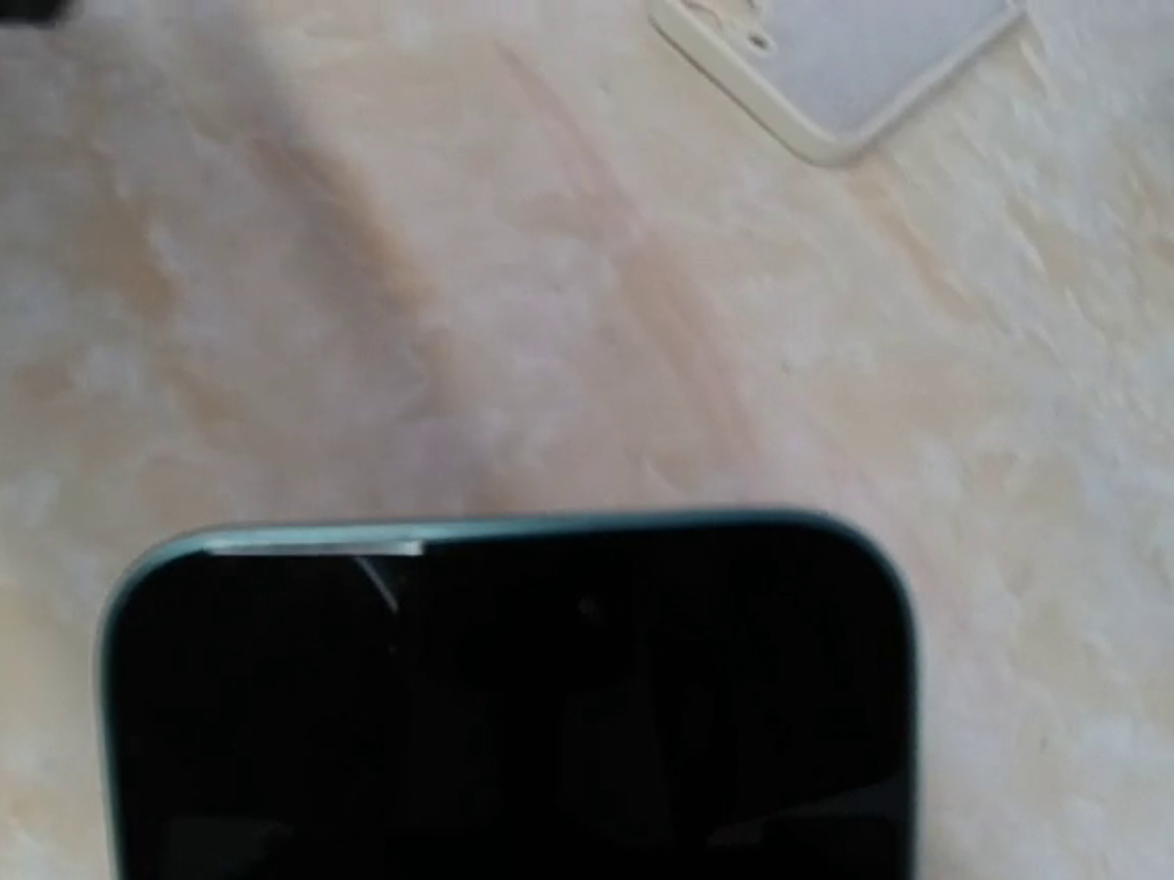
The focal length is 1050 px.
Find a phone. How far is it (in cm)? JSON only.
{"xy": [541, 749], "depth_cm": 8.8}
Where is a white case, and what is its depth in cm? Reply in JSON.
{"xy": [829, 72], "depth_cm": 29.1}
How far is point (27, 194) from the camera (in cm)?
21.3
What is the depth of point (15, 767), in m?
0.169
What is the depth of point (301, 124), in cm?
23.8
